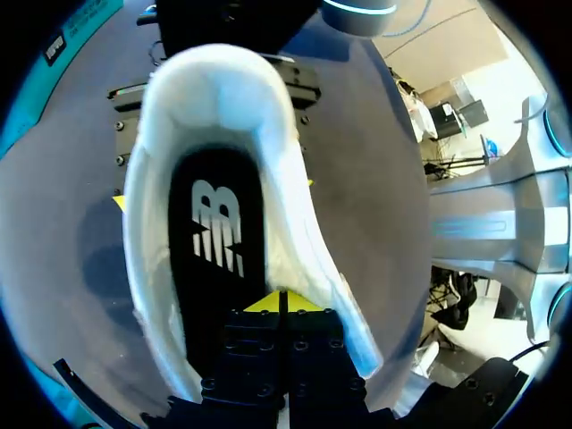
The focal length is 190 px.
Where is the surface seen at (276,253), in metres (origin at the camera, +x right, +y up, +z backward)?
(-0.005, -0.020, -0.105)

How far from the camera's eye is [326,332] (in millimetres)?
69

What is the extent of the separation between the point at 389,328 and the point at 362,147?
0.857 feet

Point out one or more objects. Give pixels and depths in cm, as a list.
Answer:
- shoe (298, 223): 7.5 cm
- black insole (214, 259): 10.6 cm

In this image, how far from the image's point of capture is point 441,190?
19.58 inches

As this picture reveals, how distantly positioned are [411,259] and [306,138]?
0.234 m

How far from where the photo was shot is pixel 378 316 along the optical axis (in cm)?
20.8

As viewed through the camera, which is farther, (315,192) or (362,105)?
(362,105)

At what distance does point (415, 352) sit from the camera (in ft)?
0.850

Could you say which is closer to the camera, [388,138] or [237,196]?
[237,196]

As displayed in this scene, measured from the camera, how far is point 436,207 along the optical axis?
0.484 meters

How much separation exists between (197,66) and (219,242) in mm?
94

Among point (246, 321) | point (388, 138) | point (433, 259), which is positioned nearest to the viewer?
point (246, 321)

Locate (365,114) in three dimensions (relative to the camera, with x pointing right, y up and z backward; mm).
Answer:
(115, 147, -221)

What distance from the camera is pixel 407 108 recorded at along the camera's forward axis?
141.4 cm

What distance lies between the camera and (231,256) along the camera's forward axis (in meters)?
0.109

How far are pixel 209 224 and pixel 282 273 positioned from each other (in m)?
0.052

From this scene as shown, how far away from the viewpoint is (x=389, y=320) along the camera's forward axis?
0.217 metres
